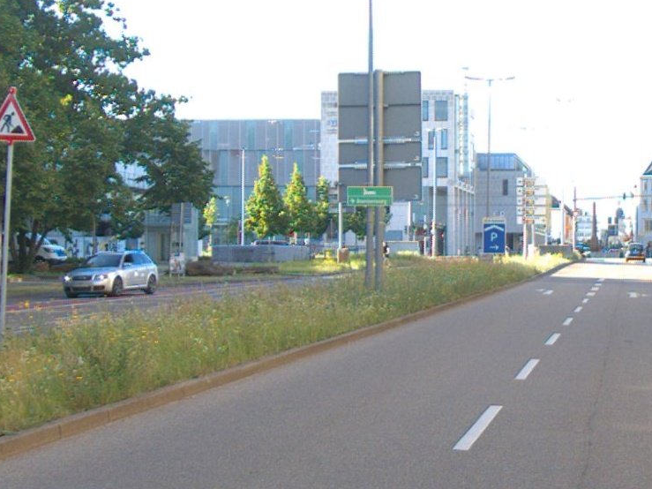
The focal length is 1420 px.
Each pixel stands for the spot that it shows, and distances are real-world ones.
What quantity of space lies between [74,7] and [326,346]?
5674cm

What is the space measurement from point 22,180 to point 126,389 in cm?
3902

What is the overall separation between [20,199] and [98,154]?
9094 millimetres

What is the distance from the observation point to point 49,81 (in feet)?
202

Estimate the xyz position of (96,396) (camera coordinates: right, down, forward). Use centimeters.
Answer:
(-193, 122, 1219)

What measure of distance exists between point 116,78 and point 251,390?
53.5m

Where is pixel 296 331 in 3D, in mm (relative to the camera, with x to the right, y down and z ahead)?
(-394, 1135, 19673)

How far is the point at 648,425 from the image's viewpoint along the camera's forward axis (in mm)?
12222

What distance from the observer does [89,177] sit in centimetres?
5927

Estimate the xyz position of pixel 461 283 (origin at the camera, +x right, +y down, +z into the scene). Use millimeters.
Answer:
(3622, 994, 37786)

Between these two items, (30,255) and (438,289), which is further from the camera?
(30,255)

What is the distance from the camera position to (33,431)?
1039cm

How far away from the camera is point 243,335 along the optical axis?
17.4 metres

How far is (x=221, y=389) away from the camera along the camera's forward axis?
14.3 meters

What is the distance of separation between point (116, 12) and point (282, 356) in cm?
5560

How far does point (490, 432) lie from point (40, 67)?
63244 mm

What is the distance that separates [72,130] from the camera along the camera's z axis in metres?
62.2

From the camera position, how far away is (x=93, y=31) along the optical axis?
2660 inches

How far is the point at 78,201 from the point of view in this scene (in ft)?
192
